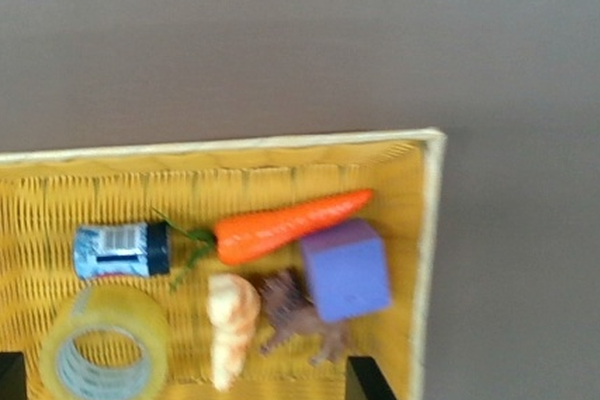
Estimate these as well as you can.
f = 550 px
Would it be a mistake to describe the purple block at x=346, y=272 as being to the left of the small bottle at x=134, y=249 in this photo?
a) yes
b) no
a
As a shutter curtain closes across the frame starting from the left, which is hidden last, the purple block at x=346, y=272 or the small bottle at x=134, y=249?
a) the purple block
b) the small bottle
a
